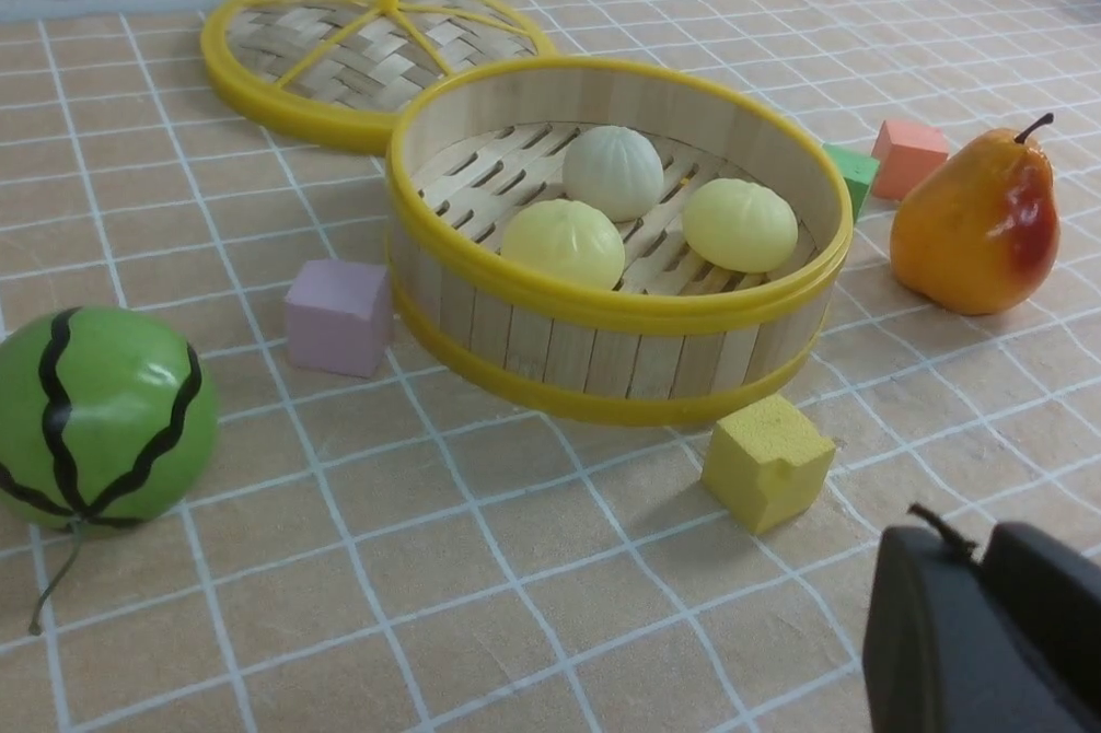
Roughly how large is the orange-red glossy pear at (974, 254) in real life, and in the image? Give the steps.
Physical span: about 8.9 cm
Opposite edges: (969, 143), (978, 316)
Span in the image = sqrt((978 - 969)^2 + (316 - 143)^2) = 173 px
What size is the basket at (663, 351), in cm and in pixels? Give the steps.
Physical span: about 19.7 cm
Opposite edges: (394, 215), (838, 270)
Span in the image = sqrt((838 - 394)^2 + (270 - 215)^2) = 447 px
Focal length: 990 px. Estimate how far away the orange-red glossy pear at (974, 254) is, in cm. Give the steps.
Depth = focal length * physical span / span in the image = 990 * 8.9 / 173 = 50.9 cm
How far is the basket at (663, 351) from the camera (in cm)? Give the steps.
Depth = focal length * physical span / span in the image = 990 * 19.7 / 447 = 43.6 cm
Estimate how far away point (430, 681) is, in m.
0.33
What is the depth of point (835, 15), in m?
0.88
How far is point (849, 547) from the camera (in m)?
0.40
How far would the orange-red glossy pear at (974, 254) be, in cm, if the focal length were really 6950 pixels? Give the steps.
Depth = focal length * physical span / span in the image = 6950 * 8.9 / 173 = 357.5 cm
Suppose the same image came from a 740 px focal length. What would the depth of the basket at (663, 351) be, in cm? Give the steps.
Depth = focal length * physical span / span in the image = 740 * 19.7 / 447 = 32.6 cm
